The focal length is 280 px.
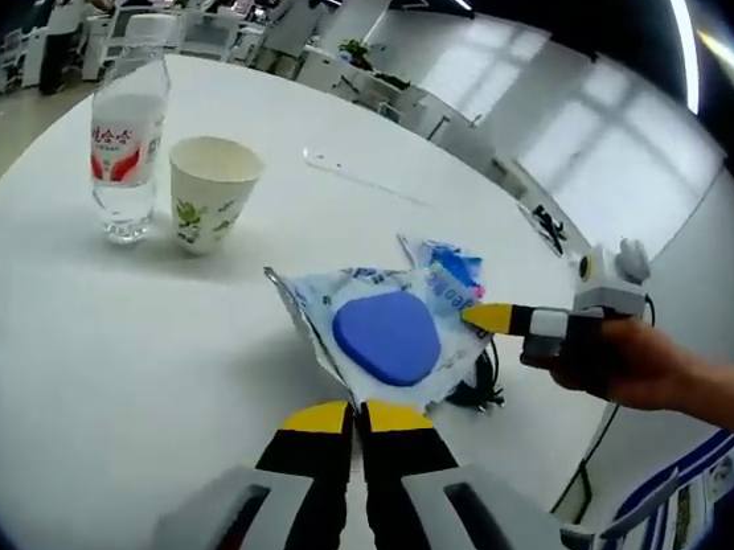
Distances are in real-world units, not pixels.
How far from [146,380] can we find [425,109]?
3507 millimetres

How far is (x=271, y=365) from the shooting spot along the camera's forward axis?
188 mm

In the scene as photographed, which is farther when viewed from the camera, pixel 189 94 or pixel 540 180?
pixel 540 180

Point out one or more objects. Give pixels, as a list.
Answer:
- water bottle (127, 140)
- white table (83, 361)

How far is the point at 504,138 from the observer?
265.4cm

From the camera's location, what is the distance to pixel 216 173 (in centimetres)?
19.7

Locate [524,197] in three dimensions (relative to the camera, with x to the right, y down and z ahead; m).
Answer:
(1.605, -0.787, 2.452)

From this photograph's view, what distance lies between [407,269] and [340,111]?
0.599 metres

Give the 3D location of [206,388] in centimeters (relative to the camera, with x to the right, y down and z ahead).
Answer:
(-10.4, 7.4, 15.1)

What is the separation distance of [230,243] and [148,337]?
117 millimetres

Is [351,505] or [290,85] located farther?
[290,85]

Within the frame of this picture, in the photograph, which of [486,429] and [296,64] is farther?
[296,64]

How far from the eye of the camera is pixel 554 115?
211.7cm

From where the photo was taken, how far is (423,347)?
0.611 ft

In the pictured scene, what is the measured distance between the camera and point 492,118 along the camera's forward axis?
277.7 cm

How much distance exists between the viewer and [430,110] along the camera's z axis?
2.975 meters

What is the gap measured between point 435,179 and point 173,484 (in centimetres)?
78.1

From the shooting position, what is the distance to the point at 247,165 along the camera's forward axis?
19.7cm
